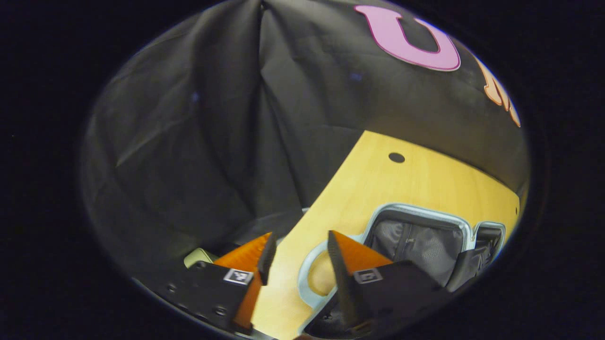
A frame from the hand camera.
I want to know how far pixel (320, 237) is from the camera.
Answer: ~21.4 cm
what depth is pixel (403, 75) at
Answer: ~24.4 cm
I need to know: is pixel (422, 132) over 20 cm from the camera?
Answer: yes
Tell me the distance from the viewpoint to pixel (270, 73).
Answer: ~40.2 cm
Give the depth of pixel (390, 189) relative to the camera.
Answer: ~28.5 cm
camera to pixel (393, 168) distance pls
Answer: ~33.4 cm
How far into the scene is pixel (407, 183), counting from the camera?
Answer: ~29.1 cm
